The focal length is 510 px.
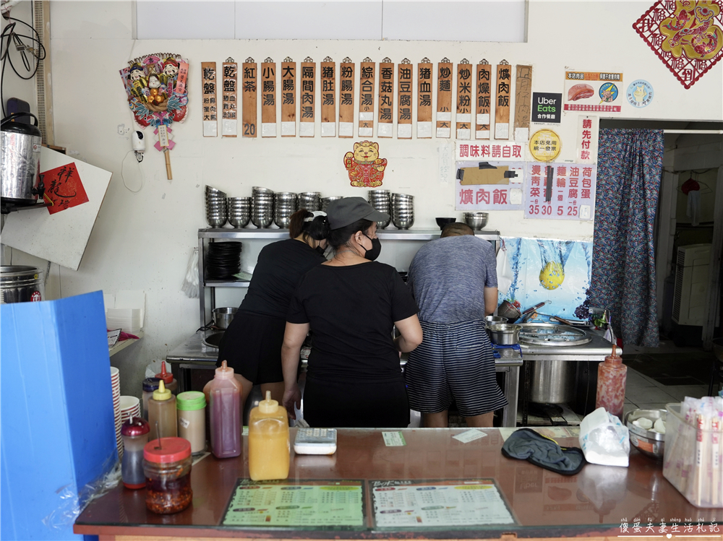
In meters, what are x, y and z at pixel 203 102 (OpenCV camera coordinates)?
(-1.16, -1.23, 3.75)

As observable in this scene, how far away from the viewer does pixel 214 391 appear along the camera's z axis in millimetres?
1505

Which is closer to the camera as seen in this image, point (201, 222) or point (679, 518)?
point (679, 518)

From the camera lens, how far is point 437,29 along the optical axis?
373 cm

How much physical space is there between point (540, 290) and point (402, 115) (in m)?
1.72

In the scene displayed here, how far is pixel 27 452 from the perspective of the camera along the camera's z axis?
1236mm

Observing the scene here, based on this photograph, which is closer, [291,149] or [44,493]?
[44,493]

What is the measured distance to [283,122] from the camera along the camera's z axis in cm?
377

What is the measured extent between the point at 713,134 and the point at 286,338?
21.0 ft

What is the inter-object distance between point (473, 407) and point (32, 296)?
7.63 feet

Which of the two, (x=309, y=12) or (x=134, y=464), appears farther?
(x=309, y=12)

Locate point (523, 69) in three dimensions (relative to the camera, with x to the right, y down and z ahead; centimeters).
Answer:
(119, -148, 377)

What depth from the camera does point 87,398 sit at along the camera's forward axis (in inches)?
53.4

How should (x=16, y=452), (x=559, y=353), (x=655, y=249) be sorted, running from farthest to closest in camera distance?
(x=655, y=249)
(x=559, y=353)
(x=16, y=452)

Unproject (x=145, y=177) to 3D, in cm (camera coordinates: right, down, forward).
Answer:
(-160, -69, 379)

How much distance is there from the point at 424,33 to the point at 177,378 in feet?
9.62

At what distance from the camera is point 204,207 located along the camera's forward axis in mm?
3822

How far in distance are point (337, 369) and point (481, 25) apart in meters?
2.92

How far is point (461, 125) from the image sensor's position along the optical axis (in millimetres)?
3803

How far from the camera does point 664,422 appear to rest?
5.44 ft

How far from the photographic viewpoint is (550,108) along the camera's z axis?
3.81 metres

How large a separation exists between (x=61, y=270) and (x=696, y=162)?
284 inches

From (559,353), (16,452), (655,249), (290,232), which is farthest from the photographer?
(655,249)
